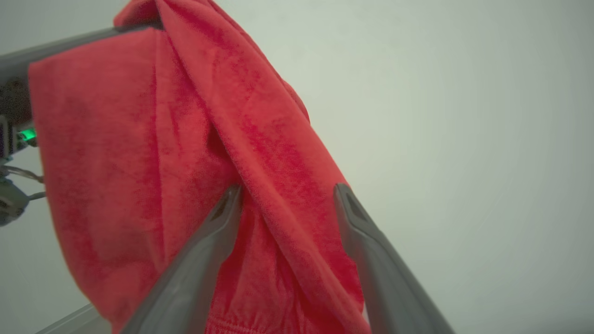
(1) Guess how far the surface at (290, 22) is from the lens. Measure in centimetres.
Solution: I'd say 44.7 cm.
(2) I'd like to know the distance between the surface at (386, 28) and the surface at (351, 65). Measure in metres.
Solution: Best guess: 0.091 m.
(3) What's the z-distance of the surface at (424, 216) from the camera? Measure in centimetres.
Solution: Somewhere near 49.4 cm.
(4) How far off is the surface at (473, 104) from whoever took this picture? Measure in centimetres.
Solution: 40.1 cm from the camera.
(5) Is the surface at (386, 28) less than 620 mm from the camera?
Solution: Yes.
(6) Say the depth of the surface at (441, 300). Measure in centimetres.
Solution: The depth is 51.7 cm.
